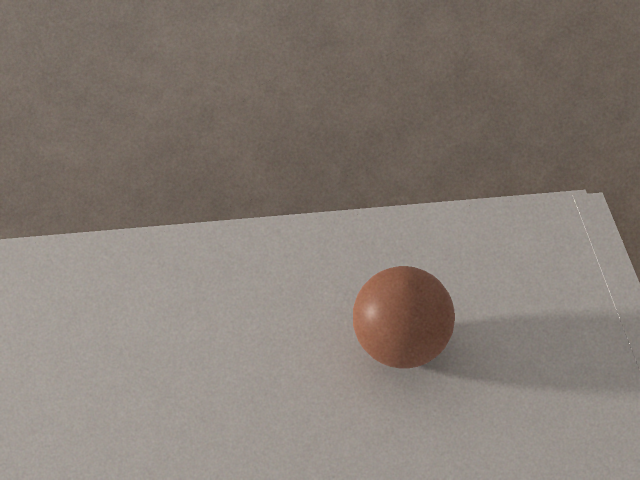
### what depth is the ball @ (403, 317) at
[inches] Tell me briefly.
Close to 17.5 inches.

### Please report the distance between the lens and pixel (571, 105). [inches] Tell me briefly.
Approximately 45.2 inches.

### Let me know the depth of pixel (59, 223). [inches] Tell me briefly.
Close to 39.9 inches.

### Pixel (631, 252) vs pixel (9, 399): is the first one farther from the camera? Yes or no?
Yes.

### depth check: pixel (596, 271) beyond pixel (171, 219)? Yes or no?
No.

### What's the distance to pixel (9, 278) from the camera position? [inches] Answer in a sentence.
That's 20.2 inches.

### Measure the straight-line distance from pixel (631, 252) to the ball @ (403, 317). [inches] Tell me briefly.
Somewhere around 39.0 inches.

